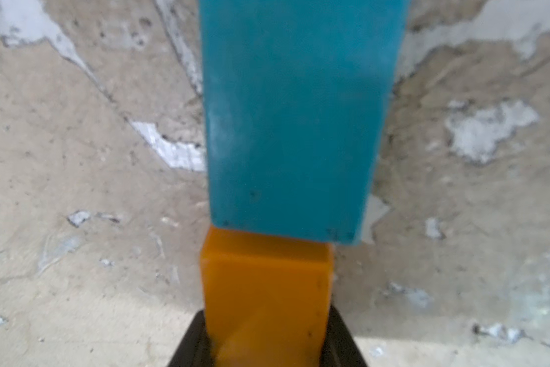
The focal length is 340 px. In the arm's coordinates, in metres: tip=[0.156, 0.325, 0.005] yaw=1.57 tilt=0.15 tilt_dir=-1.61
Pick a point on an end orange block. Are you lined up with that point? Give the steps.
End orange block: pixel (266, 282)
Spot straight below the gripper: (265, 326)
Gap right in the image ≈ 0.002 m
Gap up in the image ≈ 0.029 m
Image right, in the arm's axes = (cos(yaw), sin(yaw)) = (cos(1.57), sin(1.57)) = (0.001, 1.000)
Image up, in the arm's axes = (-sin(yaw), cos(yaw)) = (-1.000, 0.001)
Move = gap right × image right + gap up × image up = 0.002 × (0.001, 1.000) + 0.029 × (-1.000, 0.001) = (-0.029, 0.002) m
New position = tip + move = (0.156, 0.325) + (-0.029, 0.002) = (0.127, 0.327) m
Distance to move = √((-0.029)² + 0.002²) = 0.029 m
Lined up (within 0.02 m)? 0.029 ≥ 0.02, so no
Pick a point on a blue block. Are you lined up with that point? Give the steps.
Blue block: pixel (299, 45)
Spot straight below the gripper: (265, 326)
Gap right in the image ≈ 0.006 m
Gap up in the image ≈ 0.077 m
Image right, in the arm's axes = (cos(yaw), sin(yaw)) = (cos(1.57), sin(1.57)) = (0.001, 1.000)
Image up, in the arm's axes = (-sin(yaw), cos(yaw)) = (-1.000, 0.001)
Move = gap right × image right + gap up × image up = 0.006 × (0.001, 1.000) + 0.077 × (-1.000, 0.001) = (-0.077, 0.006) m
New position = tip + move = (0.156, 0.325) + (-0.077, 0.006) = (0.079, 0.331) m
Distance to move = √((-0.077)² + 0.006²) = 0.077 m
Lined up (within 0.02 m)? 0.077 ≥ 0.02, so no
